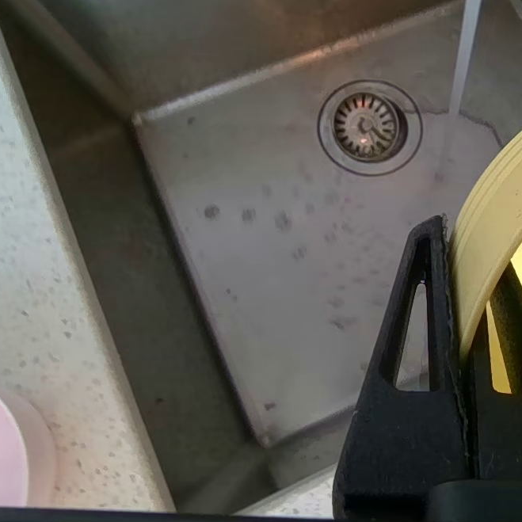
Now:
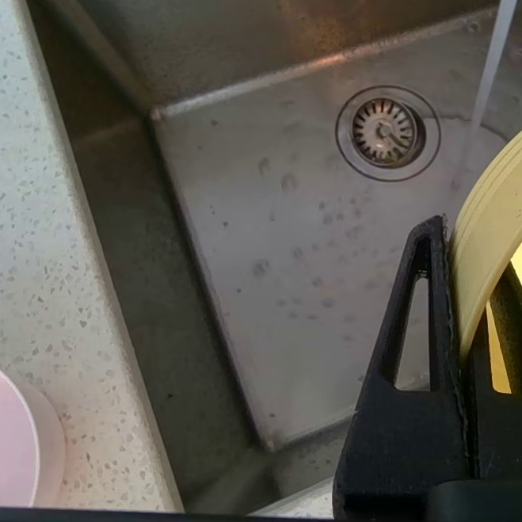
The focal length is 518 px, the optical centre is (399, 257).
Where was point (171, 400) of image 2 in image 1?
[160, 404]
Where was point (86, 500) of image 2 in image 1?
[79, 505]
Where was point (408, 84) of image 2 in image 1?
[387, 77]
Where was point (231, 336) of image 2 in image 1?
[223, 336]
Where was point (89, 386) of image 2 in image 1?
[76, 395]
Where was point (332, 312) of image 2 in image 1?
[321, 308]
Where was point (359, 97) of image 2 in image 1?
[339, 93]
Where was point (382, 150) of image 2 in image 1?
[366, 144]
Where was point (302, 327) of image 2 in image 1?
[292, 324]
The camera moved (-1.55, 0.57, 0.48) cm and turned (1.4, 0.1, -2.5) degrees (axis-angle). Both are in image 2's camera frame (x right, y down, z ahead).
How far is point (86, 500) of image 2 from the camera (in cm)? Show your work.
In image 1: (79, 505)
Lens distortion: too large to triangulate
Depth ≈ 26.7 cm
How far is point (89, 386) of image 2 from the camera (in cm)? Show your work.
In image 1: (76, 395)
Lens distortion: too large to triangulate
Depth ≈ 28.0 cm
